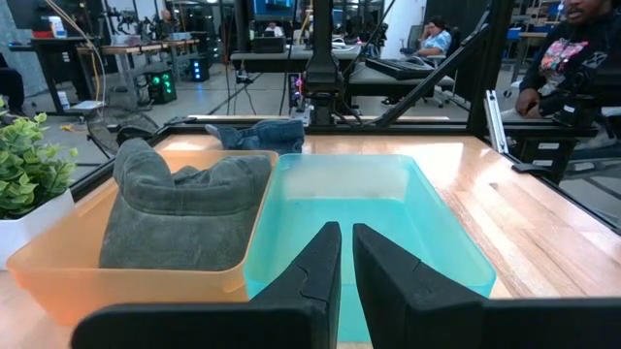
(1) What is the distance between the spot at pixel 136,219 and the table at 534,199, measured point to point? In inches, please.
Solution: 21.1 inches
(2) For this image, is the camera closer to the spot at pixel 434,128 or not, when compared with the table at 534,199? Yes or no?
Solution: no
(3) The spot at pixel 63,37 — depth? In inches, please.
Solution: 132.9 inches
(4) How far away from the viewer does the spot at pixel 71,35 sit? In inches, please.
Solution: 135.8 inches
